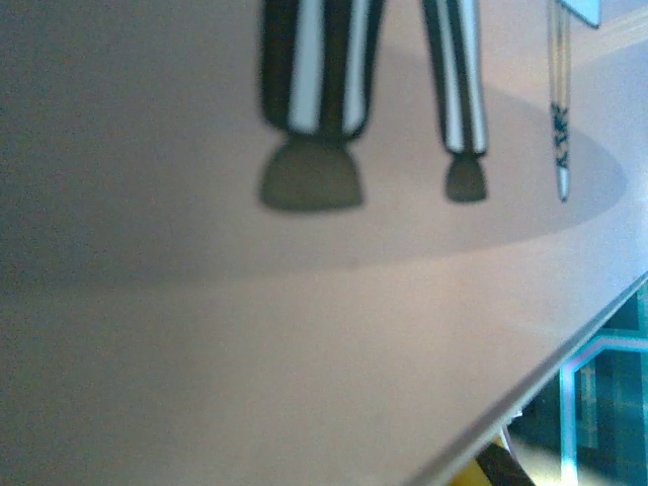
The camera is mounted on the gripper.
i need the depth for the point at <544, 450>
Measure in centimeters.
54.7 cm
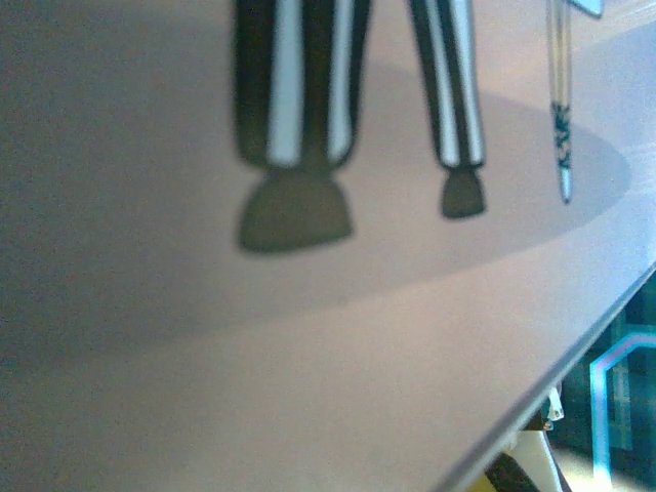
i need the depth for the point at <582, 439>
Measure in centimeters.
53.1 cm
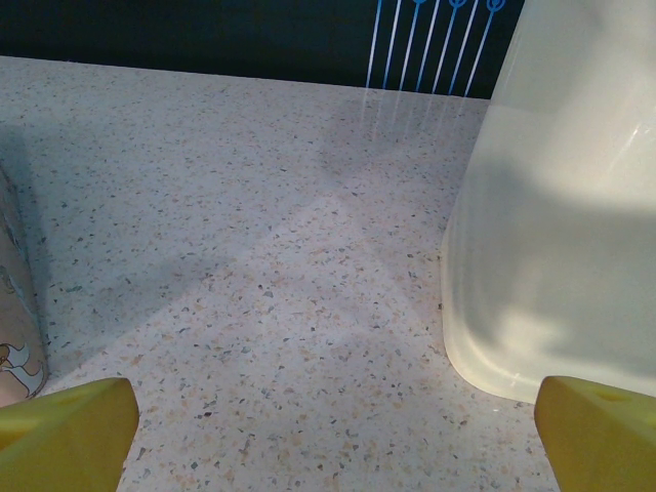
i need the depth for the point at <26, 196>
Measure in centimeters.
25.5 cm
